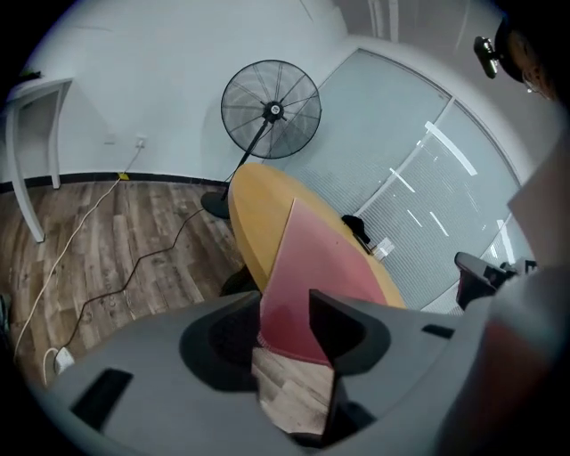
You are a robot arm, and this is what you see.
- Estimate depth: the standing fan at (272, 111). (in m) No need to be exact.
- Around 0.79 metres.
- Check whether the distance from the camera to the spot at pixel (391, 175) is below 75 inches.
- Yep.
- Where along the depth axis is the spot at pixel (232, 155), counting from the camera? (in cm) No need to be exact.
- Roughly 123 centimetres from the viewpoint.
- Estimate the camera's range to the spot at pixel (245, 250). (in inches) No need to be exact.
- It's roughly 6 inches from the lens.
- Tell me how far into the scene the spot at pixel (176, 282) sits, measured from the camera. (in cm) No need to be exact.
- Close to 58 centimetres.
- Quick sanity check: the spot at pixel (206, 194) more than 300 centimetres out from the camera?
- Nope.
